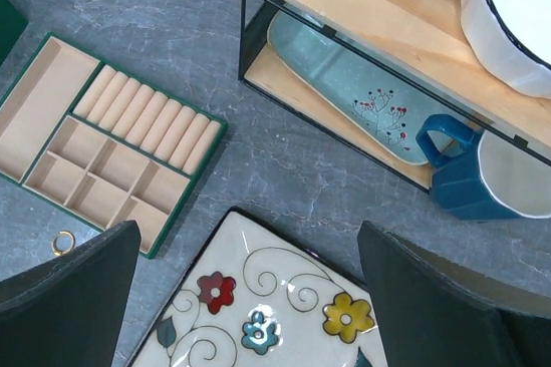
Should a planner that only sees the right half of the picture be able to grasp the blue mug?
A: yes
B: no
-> A
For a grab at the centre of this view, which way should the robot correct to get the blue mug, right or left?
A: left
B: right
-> B
